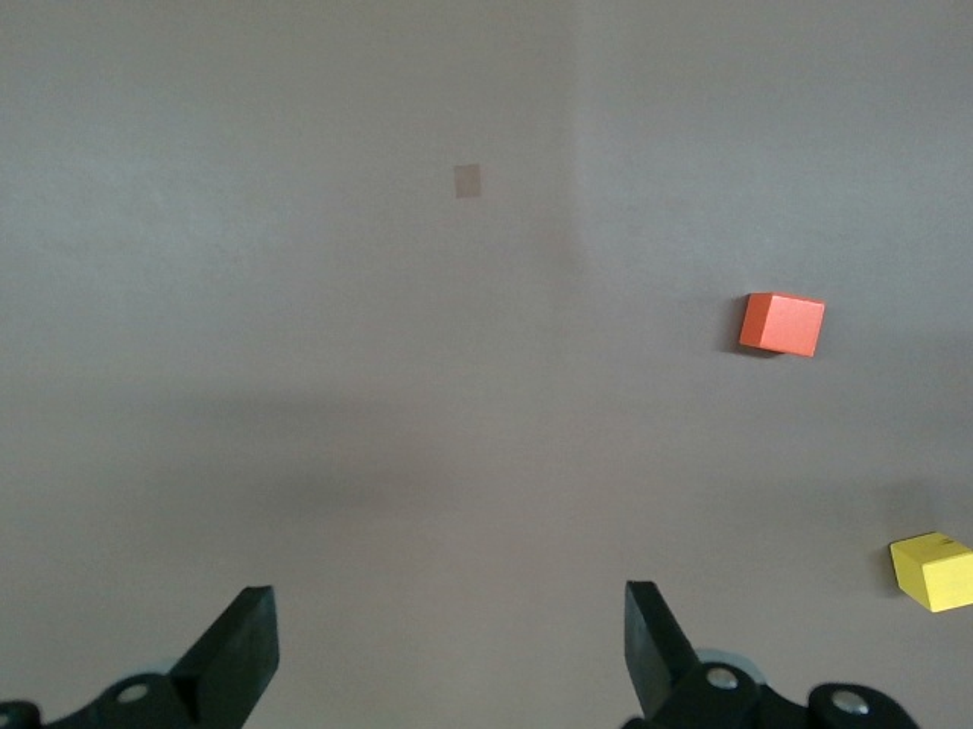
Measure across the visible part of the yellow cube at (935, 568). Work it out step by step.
Actual span ≈ 6.8 cm
Edge pixels: (927, 533), (945, 609)
Apparent span = √((945 − 927)² + (609 − 533)²) = 78 px
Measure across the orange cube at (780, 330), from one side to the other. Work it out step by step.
Actual span ≈ 5.1 cm
Edge pixels: (776, 352), (788, 294)
Apparent span = √((788 − 776)² + (352 − 294)²) = 59 px
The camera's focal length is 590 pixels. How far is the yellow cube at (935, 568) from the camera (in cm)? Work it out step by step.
Distance from the camera = focal length × actual span ÷ apparent span = 590 × 6.8 ÷ 78 = 51.4 cm
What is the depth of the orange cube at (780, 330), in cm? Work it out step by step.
Distance from the camera = focal length × actual span ÷ apparent span = 590 × 5.1 ÷ 59 = 51.0 cm
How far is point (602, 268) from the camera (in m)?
0.551
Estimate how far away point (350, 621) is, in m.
0.600
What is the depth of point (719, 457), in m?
0.571
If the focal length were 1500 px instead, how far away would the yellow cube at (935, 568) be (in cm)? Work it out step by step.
Distance from the camera = focal length × actual span ÷ apparent span = 1500 × 6.8 ÷ 78 = 130.8 cm
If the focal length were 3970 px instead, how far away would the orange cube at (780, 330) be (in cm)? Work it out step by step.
Distance from the camera = focal length × actual span ÷ apparent span = 3970 × 5.1 ÷ 59 = 343.2 cm
